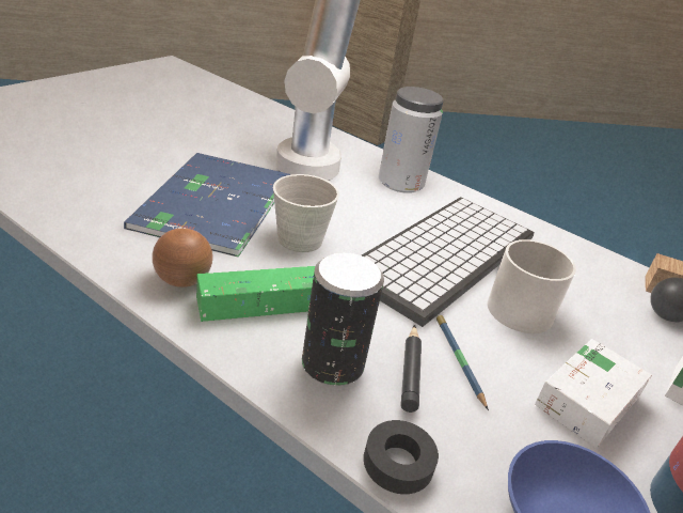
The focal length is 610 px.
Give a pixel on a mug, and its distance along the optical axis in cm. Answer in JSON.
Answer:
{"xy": [527, 292], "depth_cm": 69.2}

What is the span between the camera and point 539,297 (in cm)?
69.2

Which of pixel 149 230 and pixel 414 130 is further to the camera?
pixel 414 130

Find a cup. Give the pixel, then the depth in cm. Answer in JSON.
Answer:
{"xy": [303, 220], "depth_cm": 75.6}

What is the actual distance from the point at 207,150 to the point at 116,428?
2.231ft

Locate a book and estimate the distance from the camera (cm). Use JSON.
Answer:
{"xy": [210, 202], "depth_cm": 84.3}

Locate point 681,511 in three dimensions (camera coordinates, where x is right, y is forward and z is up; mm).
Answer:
(288, 515, -216)

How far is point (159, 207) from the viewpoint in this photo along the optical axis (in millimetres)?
814

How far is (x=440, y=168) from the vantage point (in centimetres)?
262.6

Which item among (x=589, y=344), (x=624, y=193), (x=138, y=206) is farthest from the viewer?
(x=624, y=193)

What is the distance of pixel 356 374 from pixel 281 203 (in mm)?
251

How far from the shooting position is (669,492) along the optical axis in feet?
1.727

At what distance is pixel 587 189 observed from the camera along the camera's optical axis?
2.659 m

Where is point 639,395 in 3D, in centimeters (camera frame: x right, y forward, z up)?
(32.2, 65.5, -15.0)

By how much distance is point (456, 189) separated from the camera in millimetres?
1008

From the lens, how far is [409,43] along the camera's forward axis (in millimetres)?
2547

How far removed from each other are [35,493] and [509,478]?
101.5 centimetres

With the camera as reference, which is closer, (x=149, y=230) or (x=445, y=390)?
(x=445, y=390)

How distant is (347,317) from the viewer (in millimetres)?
554

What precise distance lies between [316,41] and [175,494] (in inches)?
35.31
